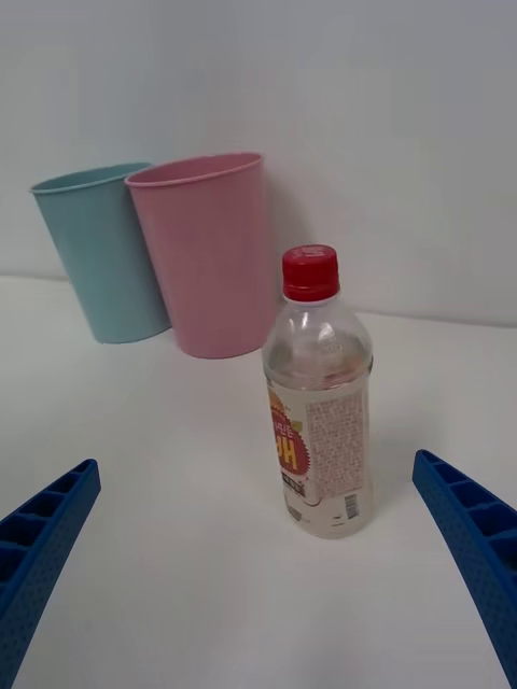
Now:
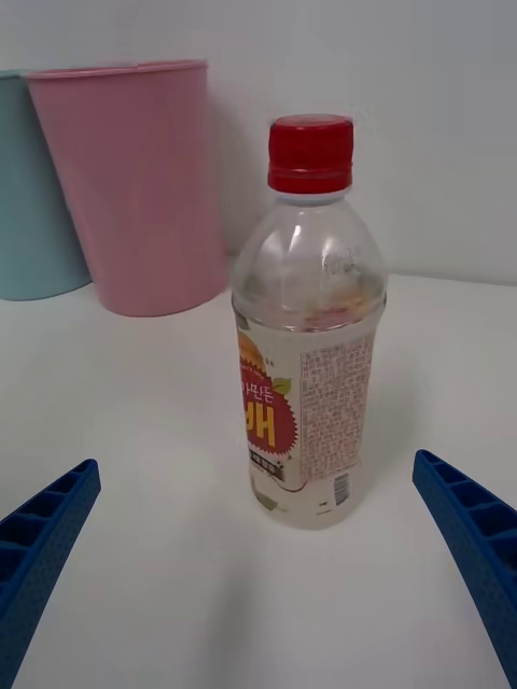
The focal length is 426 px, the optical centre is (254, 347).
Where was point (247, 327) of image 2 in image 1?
[272, 385]
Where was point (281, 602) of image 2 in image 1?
[300, 589]
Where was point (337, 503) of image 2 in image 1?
[349, 517]
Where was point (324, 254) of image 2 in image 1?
[320, 339]
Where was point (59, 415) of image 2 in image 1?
[144, 438]
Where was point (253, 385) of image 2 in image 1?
[279, 424]
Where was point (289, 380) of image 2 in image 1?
[300, 422]
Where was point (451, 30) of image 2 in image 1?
[469, 122]
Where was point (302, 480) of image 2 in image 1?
[317, 497]
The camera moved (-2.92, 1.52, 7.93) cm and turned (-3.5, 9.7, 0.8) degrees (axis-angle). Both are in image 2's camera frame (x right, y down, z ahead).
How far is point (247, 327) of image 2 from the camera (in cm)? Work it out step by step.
In image 1: (272, 385)
Lens distortion: small
Corrected for the turn = (272, 385) rotated by (3.5, -9.7, -0.8) degrees = (200, 359)
Parallax in x = 200 - 247 = -47 px
Pixels from centre = 200 - 254 = -54 px
Depth = (focal length * move right - pixels from centre * move ahead) / parallax = (426 * (-2.92) - (-54) * 7.93) / (-47) = (-1243.92 - (-428.22)) / (-47) = -815.7 / (-47) = 17.4 cm
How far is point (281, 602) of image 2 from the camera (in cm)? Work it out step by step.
In image 1: (300, 589)
Lens distortion: small
Corrected for the turn = (300, 589) rotated by (3.5, -9.7, -0.8) degrees = (230, 555)
Parallax in x = 230 - 281 = -51 px
Pixels from centre = 230 - 254 = -24 px
Depth = (focal length * move right - pixels from centre * move ahead) / parallax = (426 * (-2.92) - (-24) * 7.93) / (-51) = (-1243.92 - (-190.32)) / (-51) = -1053.6 / (-51) = 20.7 cm
